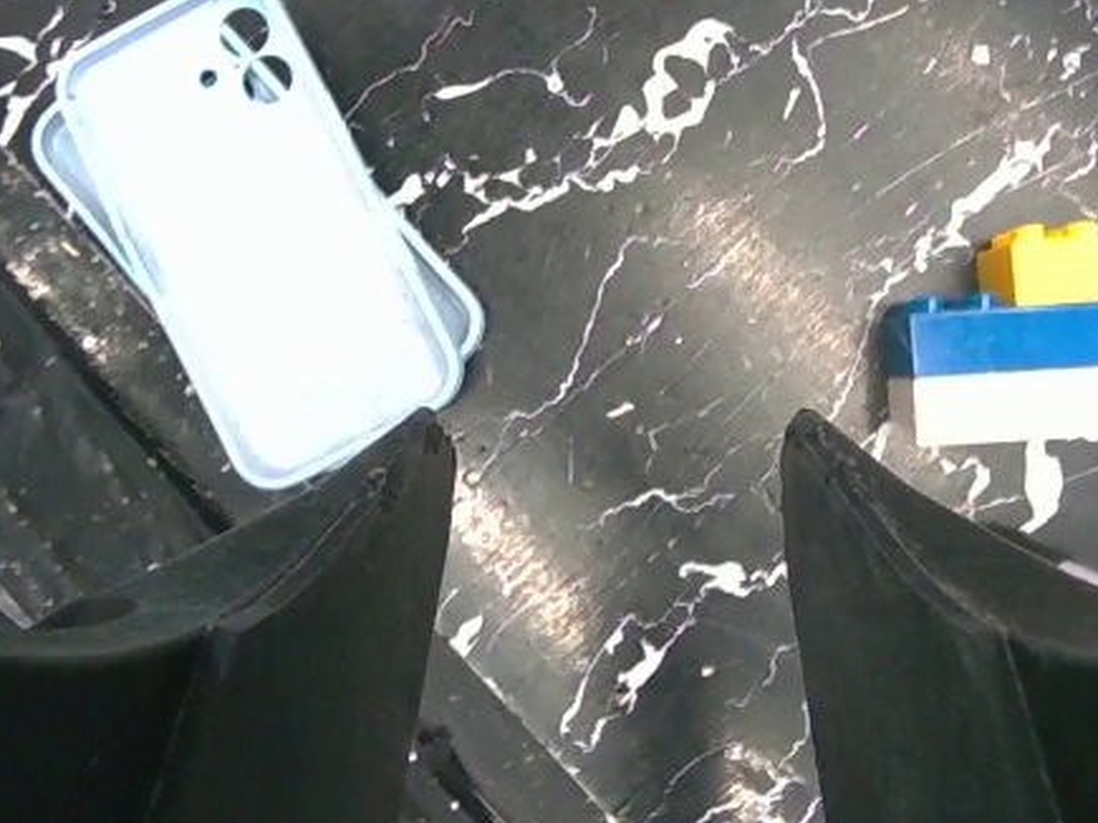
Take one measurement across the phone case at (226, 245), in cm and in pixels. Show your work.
Actual size ≈ 8.0 cm
Endpoints: (144, 289), (367, 172)
Size in the image = √((367 - 144)² + (289 - 172)²) = 252 px
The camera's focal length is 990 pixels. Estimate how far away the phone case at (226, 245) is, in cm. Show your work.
Depth = focal length × actual size / size in the image = 990 × 8.0 / 252 = 31.4 cm
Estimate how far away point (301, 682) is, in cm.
8.1
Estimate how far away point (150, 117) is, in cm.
32.3
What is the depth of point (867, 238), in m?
0.321
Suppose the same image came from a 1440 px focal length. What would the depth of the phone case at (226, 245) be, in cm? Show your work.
Depth = focal length × actual size / size in the image = 1440 × 8.0 / 252 = 45.7 cm
